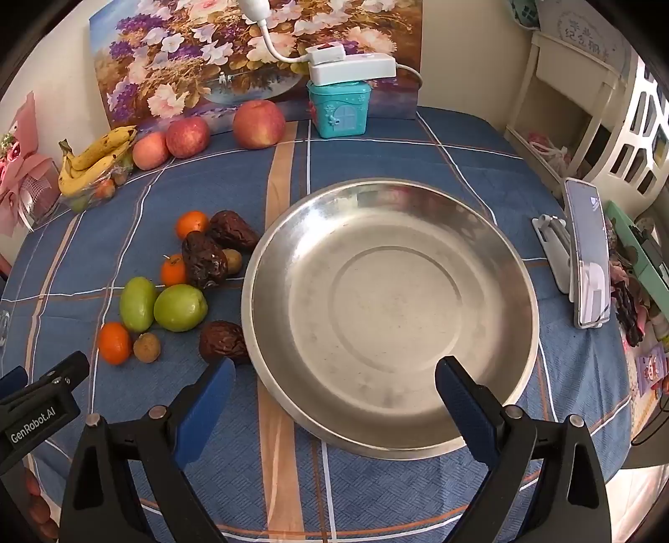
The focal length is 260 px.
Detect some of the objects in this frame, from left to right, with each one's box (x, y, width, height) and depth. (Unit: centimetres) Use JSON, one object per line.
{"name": "green jujube fruit", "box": [120, 277, 38, 56], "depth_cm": 17.5}
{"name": "red apple", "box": [132, 132, 38, 38], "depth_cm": 29.6}
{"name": "small brown longan", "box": [133, 332, 28, 31], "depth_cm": 16.5}
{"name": "green jujube fruit", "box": [153, 284, 55, 48], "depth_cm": 17.3}
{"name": "small orange citrus fruit", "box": [160, 254, 27, 33], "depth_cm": 19.0}
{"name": "red apple", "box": [166, 117, 44, 41], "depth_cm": 29.3}
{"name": "small orange citrus fruit", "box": [175, 211, 34, 29], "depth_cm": 22.0}
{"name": "dried red date", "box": [182, 231, 46, 58], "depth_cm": 17.8}
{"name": "dried red date", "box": [199, 321, 49, 42], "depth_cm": 16.3}
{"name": "dried red date", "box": [209, 211, 50, 40], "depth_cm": 21.3}
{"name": "small brown longan", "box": [223, 249, 20, 26], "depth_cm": 20.9}
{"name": "red apple", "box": [232, 100, 54, 49], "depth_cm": 28.0}
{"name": "round metal tray", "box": [242, 179, 297, 280], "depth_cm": 20.5}
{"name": "teal plastic box", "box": [307, 81, 64, 57], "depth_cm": 28.8}

